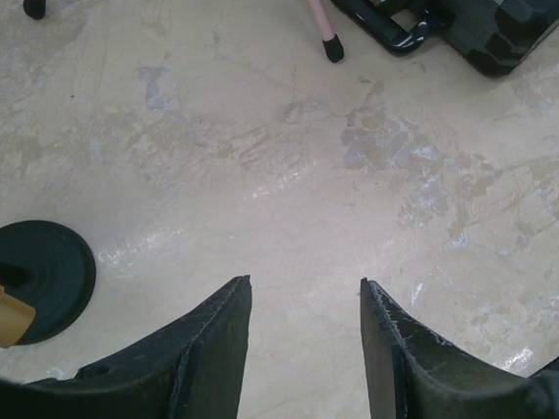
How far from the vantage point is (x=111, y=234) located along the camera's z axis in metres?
0.42

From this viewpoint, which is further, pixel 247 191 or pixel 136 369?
pixel 247 191

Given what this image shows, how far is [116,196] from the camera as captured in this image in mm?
429

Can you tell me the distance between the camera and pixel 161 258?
0.41 metres

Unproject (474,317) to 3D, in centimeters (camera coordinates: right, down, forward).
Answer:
(18.7, 10.4, 38.3)

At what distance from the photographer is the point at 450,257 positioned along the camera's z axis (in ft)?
1.32

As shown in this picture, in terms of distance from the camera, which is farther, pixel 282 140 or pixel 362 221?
pixel 282 140

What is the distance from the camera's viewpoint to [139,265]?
407 mm

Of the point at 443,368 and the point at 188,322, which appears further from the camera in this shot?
the point at 188,322

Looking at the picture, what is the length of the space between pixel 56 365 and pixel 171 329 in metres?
0.35

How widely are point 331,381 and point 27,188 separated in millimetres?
341

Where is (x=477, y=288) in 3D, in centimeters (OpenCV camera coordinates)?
(19.4, 7.8, 39.2)

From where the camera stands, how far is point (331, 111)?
1.494 feet

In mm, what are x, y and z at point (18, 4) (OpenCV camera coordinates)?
(-286, -227, 502)

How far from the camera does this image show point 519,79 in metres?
0.47

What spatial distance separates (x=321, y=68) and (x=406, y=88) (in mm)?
98

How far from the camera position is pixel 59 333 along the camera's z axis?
1.279ft

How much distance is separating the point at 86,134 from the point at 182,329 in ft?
1.32

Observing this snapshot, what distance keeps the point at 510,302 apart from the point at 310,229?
0.685ft

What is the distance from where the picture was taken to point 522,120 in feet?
1.47

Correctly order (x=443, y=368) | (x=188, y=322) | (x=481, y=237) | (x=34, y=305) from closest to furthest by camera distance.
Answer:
(x=443, y=368)
(x=188, y=322)
(x=34, y=305)
(x=481, y=237)

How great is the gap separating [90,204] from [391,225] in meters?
0.29

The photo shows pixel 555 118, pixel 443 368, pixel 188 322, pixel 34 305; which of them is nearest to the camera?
pixel 443 368
